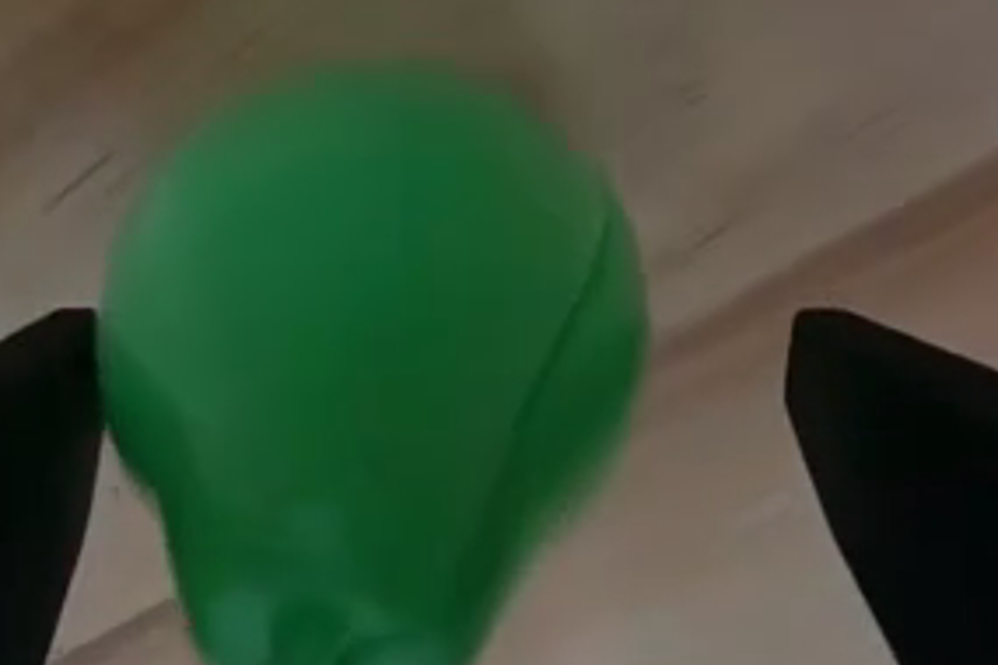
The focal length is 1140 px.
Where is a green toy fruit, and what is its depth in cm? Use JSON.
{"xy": [372, 386], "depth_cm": 8.3}
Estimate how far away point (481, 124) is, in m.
0.105
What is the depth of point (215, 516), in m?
0.081
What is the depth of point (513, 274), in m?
0.091
